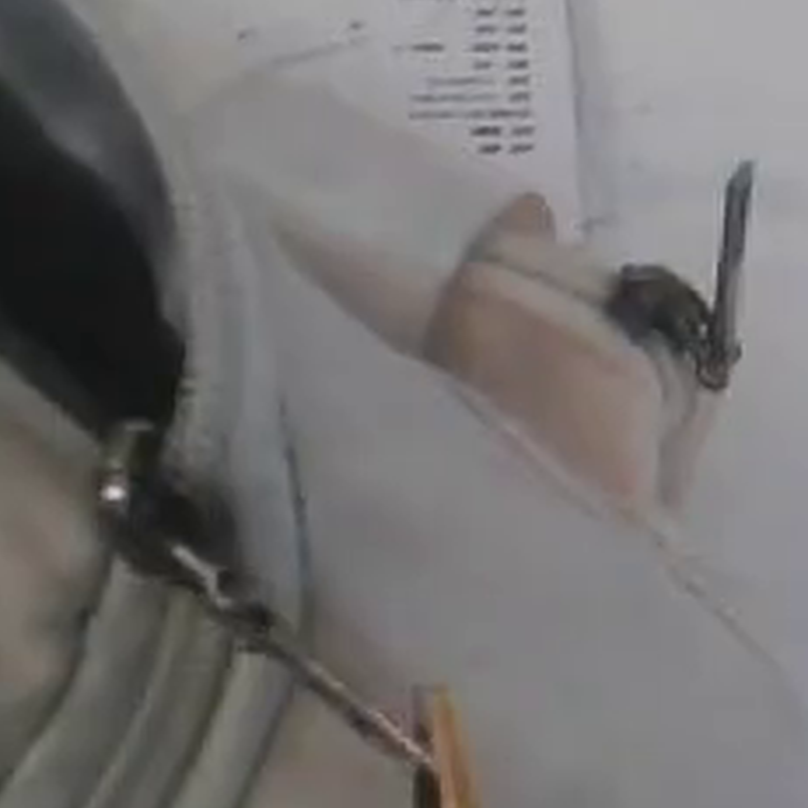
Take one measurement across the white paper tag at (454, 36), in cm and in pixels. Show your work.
True size ≈ 4.6 cm
Endpoints: (372, 42), (568, 30)
Size in pixels = √((568 - 372)² + (42 - 30)²) = 196 px
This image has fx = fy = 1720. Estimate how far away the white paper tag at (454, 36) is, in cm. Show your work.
Distance from the camera = focal length · true size / size in pixels = 1720 · 4.6 / 196 = 40.4 cm
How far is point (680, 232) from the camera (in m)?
0.40
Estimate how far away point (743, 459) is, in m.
0.38
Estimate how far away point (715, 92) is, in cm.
40.6
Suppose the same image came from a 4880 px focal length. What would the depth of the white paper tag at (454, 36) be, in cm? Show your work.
Distance from the camera = focal length · true size / size in pixels = 4880 · 4.6 / 196 = 114.5 cm
